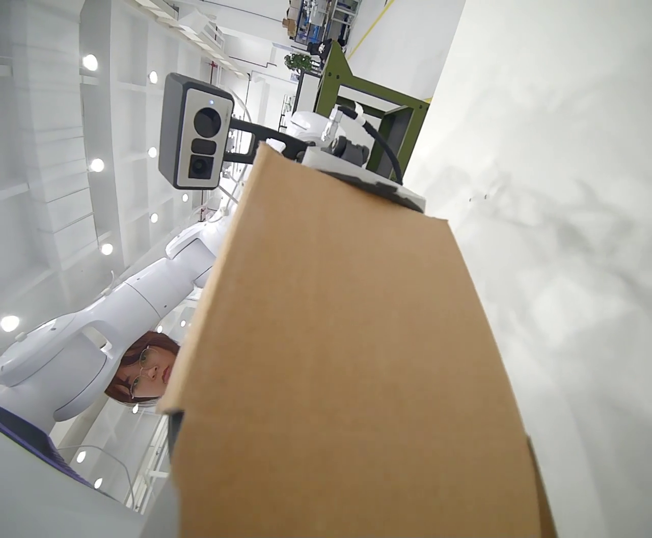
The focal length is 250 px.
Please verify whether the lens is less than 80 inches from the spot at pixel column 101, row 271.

no

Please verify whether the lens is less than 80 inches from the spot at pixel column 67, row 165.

no

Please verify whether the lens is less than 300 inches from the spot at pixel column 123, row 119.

yes

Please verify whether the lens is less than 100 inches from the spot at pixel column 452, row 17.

yes

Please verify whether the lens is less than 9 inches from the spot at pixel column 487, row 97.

no

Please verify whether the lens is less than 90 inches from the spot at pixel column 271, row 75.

no

